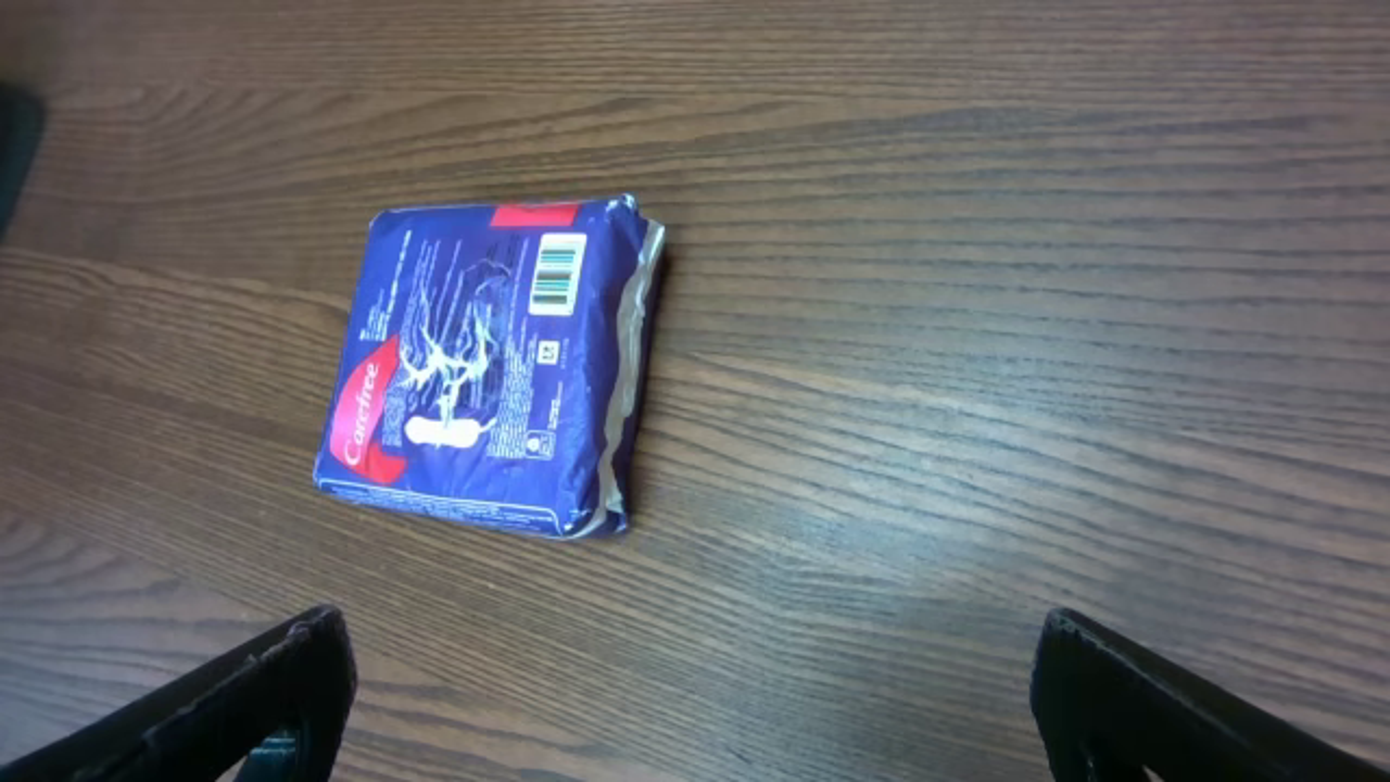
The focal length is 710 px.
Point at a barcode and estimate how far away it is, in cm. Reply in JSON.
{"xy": [561, 246], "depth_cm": 26.7}
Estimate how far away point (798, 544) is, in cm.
27.2
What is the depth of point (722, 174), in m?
0.317
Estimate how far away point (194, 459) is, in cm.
38.3
